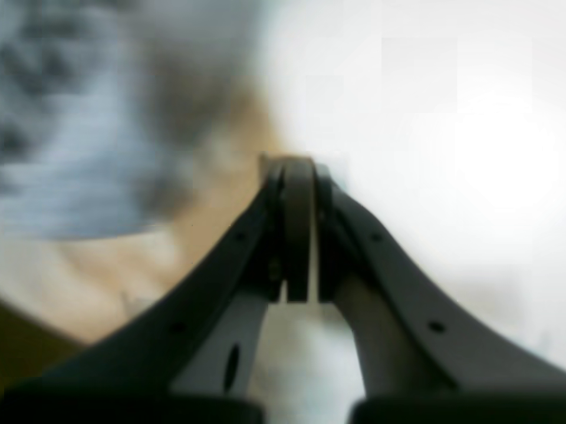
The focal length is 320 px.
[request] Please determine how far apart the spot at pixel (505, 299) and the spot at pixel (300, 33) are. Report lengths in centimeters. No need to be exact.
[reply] 12 centimeters or so.
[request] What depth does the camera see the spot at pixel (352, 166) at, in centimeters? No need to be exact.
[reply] 12 centimeters or so.
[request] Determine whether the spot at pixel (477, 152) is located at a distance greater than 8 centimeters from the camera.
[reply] Yes
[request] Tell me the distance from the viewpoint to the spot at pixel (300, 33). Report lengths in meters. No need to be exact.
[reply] The camera is 0.11 meters from the spot at pixel (300, 33).
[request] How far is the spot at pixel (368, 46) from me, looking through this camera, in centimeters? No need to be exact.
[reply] I'd estimate 11 centimeters.
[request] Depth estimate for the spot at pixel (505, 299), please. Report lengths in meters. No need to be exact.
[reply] Maybe 0.11 meters.
